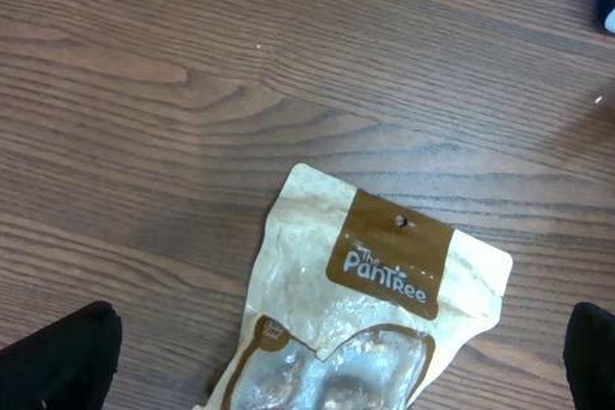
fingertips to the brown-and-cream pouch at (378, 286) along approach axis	4.8in
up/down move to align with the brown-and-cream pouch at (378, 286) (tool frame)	down: 3.7in
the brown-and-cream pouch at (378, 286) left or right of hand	right
